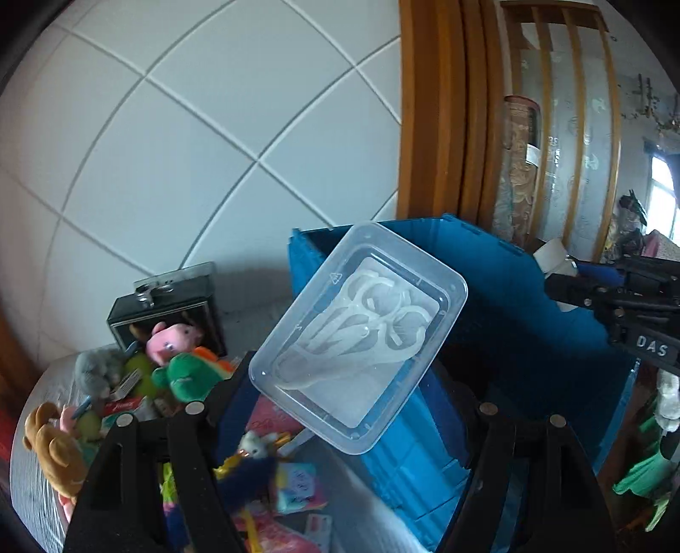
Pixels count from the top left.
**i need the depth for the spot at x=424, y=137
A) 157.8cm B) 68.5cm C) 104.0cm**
B

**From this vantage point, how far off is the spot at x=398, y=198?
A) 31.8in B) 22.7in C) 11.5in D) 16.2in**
A

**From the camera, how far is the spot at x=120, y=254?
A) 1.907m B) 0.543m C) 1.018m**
B

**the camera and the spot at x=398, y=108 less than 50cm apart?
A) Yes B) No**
B

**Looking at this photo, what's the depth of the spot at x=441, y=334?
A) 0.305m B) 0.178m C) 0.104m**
C

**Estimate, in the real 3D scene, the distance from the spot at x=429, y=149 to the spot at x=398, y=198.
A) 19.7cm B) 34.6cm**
A

